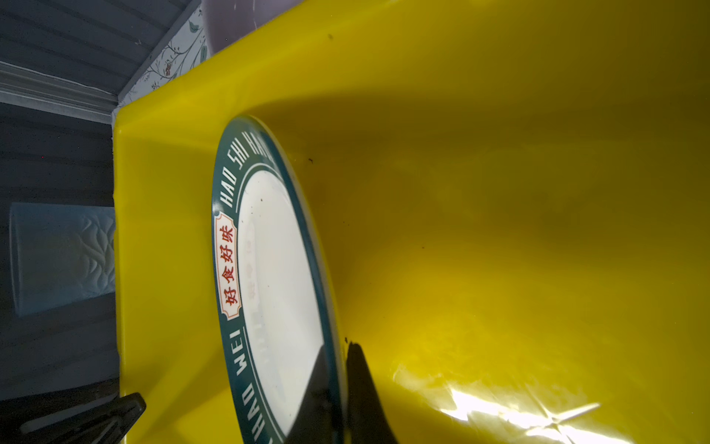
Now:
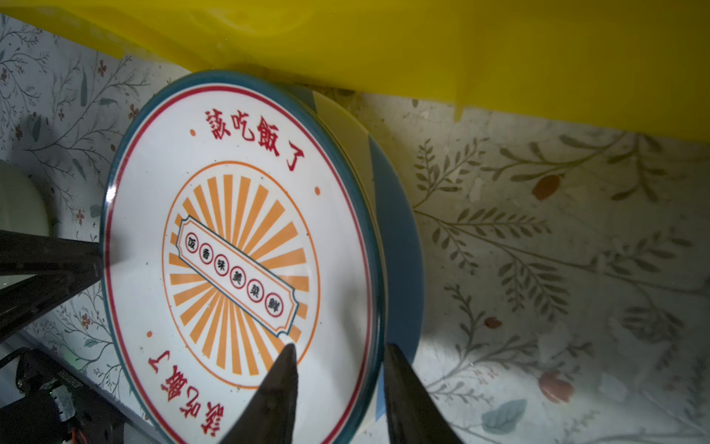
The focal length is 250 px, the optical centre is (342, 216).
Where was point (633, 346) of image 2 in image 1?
out of view
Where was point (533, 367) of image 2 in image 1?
out of view
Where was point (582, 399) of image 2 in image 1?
out of view
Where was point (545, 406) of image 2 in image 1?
out of view
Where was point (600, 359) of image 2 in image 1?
out of view
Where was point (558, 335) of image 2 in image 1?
out of view
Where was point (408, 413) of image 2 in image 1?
on the gripper
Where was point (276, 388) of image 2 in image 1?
on the gripper
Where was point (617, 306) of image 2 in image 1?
out of view
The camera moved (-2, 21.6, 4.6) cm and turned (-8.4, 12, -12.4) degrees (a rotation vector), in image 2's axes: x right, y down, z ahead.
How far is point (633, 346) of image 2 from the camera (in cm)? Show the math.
Match in image 1: out of view, so can't triangulate
Estimated depth: about 9.6 cm
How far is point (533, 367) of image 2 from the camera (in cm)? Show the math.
Match in image 1: out of view, so can't triangulate
Estimated depth: about 10.9 cm
